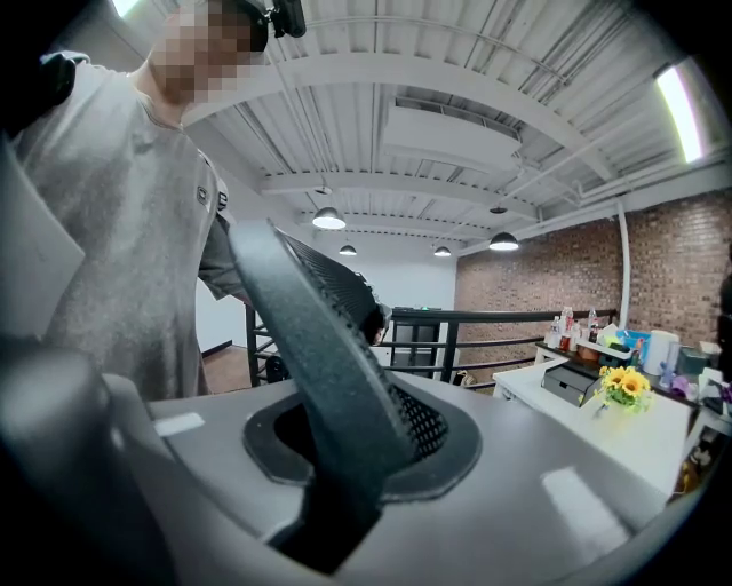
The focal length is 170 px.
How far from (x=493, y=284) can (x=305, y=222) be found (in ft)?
17.808

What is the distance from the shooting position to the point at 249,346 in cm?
106.3

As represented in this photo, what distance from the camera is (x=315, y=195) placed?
11.163ft

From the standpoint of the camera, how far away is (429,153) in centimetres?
161.6

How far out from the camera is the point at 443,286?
19.600 feet

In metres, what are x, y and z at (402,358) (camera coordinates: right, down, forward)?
(1.403, 2.896, 6.827)

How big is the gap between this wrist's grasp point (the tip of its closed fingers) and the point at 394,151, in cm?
223.3

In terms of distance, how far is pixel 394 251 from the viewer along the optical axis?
19.217ft

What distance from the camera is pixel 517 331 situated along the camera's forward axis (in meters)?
3.214

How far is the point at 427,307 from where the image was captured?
6.048 meters

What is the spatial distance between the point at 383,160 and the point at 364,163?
0.986 ft

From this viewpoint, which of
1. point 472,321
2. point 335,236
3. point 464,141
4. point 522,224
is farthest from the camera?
point 335,236

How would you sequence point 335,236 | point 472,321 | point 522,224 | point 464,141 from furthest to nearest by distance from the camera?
point 335,236 > point 522,224 > point 464,141 > point 472,321

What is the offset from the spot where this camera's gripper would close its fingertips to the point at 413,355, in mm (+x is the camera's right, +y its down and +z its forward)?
(1830, 2620, 6498)

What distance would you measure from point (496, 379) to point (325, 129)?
2754 millimetres

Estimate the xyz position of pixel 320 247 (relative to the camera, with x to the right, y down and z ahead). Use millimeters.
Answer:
(-1645, -1435, 5809)

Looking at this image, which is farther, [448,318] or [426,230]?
[426,230]

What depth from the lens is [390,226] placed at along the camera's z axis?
14.512 ft

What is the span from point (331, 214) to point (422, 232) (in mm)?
3305

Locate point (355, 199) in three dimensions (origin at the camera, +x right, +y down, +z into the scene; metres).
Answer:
(-0.291, -1.993, 3.603)

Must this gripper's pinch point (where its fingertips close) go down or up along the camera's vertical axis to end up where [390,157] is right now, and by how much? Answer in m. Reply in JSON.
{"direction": "up", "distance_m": 1.935}

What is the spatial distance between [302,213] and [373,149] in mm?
3026

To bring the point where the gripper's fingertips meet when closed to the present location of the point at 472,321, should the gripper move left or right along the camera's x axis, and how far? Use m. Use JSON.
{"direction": "right", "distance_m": 0.685}

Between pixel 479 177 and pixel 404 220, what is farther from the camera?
pixel 404 220

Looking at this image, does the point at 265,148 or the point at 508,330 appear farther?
the point at 508,330

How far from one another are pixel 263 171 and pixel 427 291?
5.718 metres

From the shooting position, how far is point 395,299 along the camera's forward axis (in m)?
6.016
